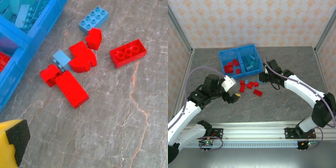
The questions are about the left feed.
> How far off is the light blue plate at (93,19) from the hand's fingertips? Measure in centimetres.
29.6 cm
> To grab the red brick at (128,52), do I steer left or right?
Right
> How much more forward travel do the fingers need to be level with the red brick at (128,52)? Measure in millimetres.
234 mm
